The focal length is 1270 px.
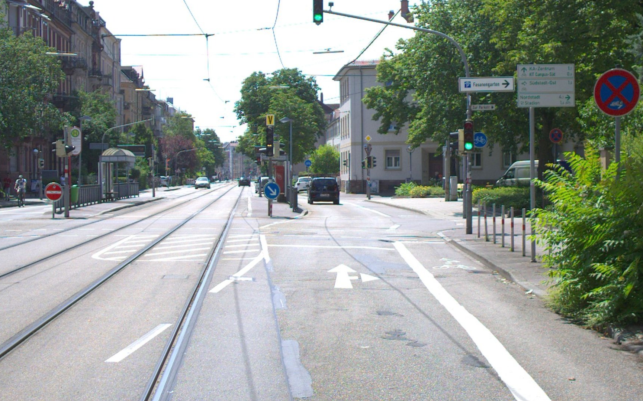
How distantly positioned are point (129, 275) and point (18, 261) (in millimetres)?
4111

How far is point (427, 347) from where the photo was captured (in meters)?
11.7

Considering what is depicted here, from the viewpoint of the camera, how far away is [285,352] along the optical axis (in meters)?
11.1

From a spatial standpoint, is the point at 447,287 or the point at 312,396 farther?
the point at 447,287

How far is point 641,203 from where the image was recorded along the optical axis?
1374 cm

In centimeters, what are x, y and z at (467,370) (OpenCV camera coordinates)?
(118, 137, 1035)

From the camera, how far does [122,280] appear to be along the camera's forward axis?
1838 centimetres

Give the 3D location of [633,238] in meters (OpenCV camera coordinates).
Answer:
(3.41, 0.42, 13.92)

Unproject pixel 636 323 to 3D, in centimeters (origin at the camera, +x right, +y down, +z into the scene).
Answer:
(328, 127, 1327)

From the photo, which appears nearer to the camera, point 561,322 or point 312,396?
point 312,396

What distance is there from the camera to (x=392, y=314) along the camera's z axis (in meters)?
14.5

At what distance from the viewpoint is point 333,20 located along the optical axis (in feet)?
112

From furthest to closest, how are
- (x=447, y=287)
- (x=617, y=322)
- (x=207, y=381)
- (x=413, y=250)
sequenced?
(x=413, y=250), (x=447, y=287), (x=617, y=322), (x=207, y=381)

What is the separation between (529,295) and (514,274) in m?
3.55

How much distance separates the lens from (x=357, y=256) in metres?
25.0

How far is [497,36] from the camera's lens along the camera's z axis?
51.3 meters

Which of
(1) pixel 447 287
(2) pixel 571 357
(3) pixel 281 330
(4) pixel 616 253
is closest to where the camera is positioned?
(2) pixel 571 357

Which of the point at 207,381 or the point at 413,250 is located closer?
the point at 207,381

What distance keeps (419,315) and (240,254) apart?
10174 mm

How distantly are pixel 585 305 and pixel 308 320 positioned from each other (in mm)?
3395

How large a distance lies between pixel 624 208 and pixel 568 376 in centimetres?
450

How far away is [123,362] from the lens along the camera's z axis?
10.3 m

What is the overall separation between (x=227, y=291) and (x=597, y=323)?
16.7ft
